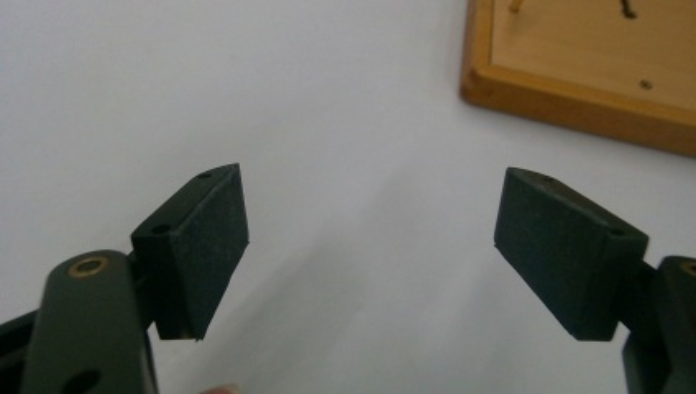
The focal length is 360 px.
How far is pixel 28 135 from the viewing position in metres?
0.156

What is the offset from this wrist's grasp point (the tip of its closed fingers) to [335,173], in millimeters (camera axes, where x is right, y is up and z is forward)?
(-10, 6, 54)

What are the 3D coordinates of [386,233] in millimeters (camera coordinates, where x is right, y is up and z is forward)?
(16, -15, 149)

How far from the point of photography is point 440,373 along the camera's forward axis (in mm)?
125

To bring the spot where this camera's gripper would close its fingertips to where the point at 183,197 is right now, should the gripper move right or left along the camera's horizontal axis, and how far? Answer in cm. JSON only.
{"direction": "left", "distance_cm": 4.3}

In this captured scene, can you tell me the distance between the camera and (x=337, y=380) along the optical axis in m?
0.122

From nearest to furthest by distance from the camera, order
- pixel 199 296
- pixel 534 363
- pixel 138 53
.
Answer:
pixel 199 296, pixel 534 363, pixel 138 53

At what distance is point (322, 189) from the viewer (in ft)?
0.515

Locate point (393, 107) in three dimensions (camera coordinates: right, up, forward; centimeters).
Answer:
(2.3, 4.6, 18.3)

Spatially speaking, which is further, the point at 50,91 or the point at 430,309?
the point at 50,91

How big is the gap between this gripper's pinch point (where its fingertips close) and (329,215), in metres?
0.047

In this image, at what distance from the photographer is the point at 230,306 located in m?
0.130

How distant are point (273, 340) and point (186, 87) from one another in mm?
129

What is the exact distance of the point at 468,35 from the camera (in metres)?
0.199

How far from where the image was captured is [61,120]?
0.161m

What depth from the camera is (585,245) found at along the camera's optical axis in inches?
2.98

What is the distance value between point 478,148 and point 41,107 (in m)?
0.207

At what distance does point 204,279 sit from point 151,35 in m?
0.171

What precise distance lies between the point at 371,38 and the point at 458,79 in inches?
2.18

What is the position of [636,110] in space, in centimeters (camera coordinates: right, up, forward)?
(13.5, 4.0, 16.5)

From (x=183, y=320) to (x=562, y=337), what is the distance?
0.134 m

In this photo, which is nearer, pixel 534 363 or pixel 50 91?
pixel 534 363

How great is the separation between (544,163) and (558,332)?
0.264 feet

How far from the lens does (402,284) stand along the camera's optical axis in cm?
13.9

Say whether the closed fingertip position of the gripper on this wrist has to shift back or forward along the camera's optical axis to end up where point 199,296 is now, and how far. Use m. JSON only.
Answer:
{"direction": "back", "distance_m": 0.030}

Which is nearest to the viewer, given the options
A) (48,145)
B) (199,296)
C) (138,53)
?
(199,296)

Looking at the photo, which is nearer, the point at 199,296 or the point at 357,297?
the point at 199,296
